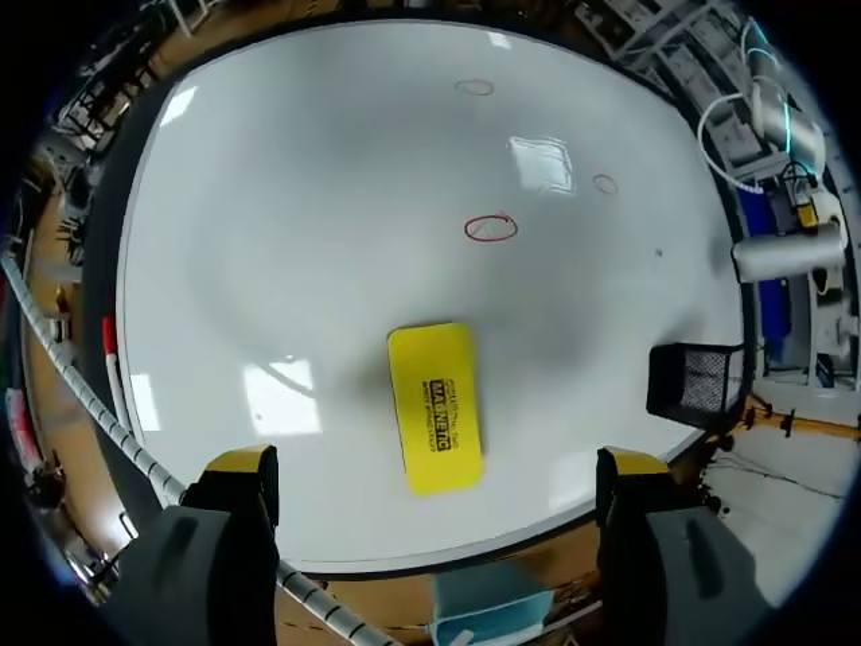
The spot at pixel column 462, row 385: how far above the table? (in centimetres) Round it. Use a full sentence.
Measured up from the table, the spot at pixel column 462, row 385 is at 3 cm.
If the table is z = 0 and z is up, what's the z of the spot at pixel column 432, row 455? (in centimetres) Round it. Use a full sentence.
Relative to the table, the height of the spot at pixel column 432, row 455 is 3 cm.
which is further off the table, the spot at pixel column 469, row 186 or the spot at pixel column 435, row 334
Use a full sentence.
The one that's higher is the spot at pixel column 435, row 334.
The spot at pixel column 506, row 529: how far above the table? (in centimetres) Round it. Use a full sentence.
The spot at pixel column 506, row 529 is 0 cm above the table.
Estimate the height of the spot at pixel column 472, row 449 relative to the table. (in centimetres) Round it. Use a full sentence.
The spot at pixel column 472, row 449 is 3 cm above the table.
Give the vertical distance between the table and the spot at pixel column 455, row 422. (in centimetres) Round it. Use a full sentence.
Relative to the table, the height of the spot at pixel column 455, row 422 is 3 cm.
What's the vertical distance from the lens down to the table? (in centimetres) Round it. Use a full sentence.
The lens's height over the table is 19 cm.
